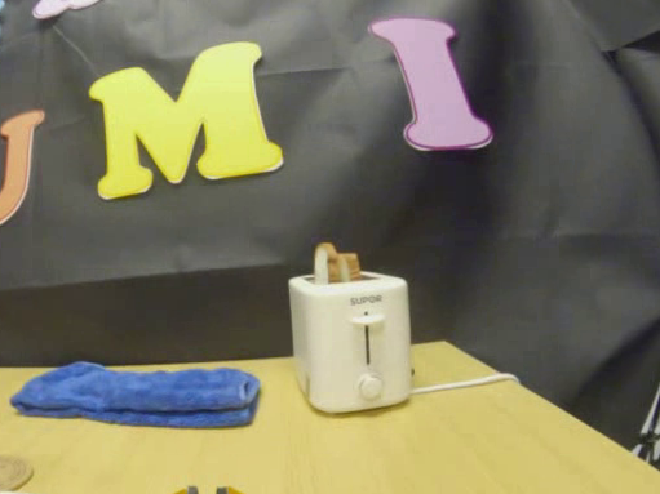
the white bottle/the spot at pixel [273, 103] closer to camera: White bottle not visible.
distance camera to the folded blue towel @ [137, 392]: 435 millimeters.
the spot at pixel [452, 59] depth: 666 millimeters.
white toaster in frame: 1.
